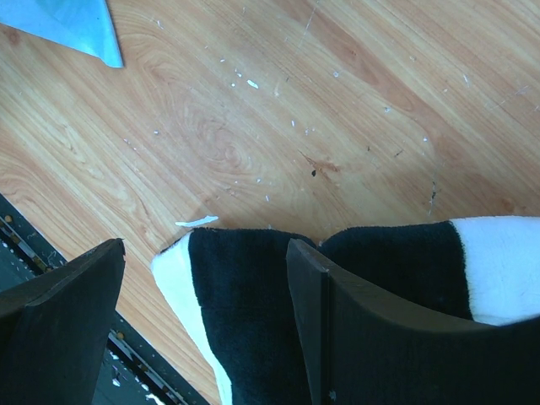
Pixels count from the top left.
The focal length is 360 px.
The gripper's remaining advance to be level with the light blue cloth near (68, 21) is 19.7 centimetres.
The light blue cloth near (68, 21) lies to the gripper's left.
